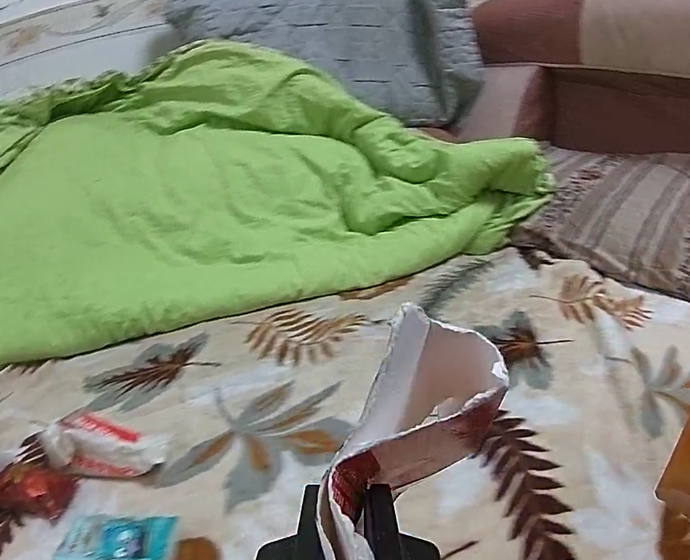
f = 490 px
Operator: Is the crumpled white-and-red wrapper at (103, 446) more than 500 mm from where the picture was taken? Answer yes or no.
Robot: No
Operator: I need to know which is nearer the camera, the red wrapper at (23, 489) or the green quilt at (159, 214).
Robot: The red wrapper is closer.
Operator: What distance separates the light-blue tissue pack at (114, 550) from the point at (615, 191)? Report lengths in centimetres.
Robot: About 82.0 cm, straight-line.
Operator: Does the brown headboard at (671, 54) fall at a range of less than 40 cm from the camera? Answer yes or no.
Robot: No
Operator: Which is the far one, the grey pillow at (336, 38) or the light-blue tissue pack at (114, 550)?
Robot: That would be the grey pillow.
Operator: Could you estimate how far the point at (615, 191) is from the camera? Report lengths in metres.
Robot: Somewhere near 0.722 m.
